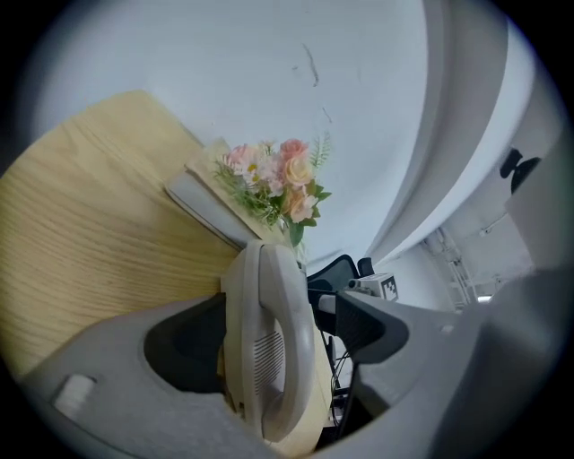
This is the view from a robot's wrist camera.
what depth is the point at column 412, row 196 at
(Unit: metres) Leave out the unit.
0.668
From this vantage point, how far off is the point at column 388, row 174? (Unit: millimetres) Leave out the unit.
454
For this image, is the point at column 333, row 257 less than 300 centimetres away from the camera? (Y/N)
Y.
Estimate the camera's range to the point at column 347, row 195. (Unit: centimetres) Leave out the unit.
50.5
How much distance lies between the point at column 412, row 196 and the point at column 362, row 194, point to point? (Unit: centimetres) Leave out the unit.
49.9
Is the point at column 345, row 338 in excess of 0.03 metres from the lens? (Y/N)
Y.
